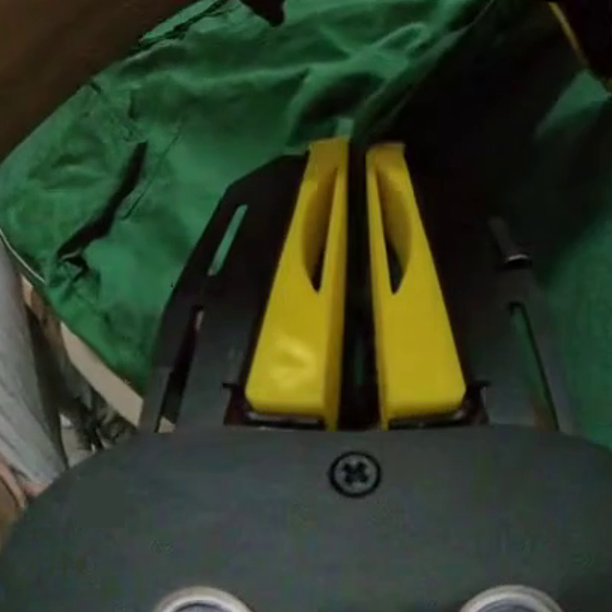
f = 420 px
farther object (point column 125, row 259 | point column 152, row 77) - point column 152, row 77
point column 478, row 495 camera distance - 5.1 cm
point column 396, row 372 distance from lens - 7.0 cm
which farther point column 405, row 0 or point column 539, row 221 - point column 405, row 0
